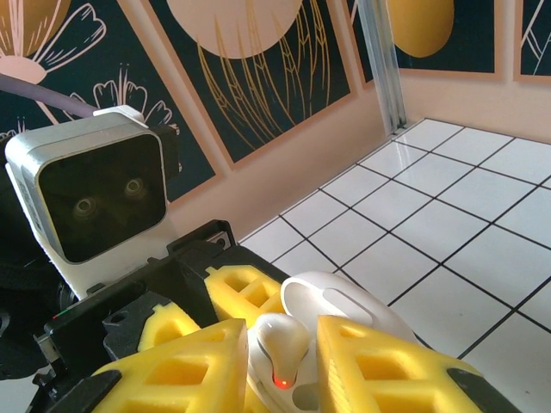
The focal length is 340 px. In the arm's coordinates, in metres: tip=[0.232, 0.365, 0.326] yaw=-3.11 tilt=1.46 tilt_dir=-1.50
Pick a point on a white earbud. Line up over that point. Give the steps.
White earbud: at (284, 337)
Where the gripper would land: (283, 336)
Error right in the picture ~ 0.000 m
Error up in the picture ~ 0.000 m
Picture right, in the arm's axes = (cos(yaw), sin(yaw)) = (cos(-3.11), sin(-3.11)) = (-1.000, -0.032)
Picture up, in the arm's axes = (-sin(yaw), cos(yaw)) = (0.032, -1.000)
Move = error right * picture right + error up * picture up = 0.000 * (-1.000, -0.032) + 0.000 * (0.032, -1.000) = (0.000, 0.000) m
Target = tip + move = (0.232, 0.365) + (0.000, 0.000) = (0.232, 0.365) m
Distance to move = sqrt(0.000**2 + 0.000**2) = 0.000 m
Lined up before moving (within 0.02 m)? 0.000 < 0.02, so yes
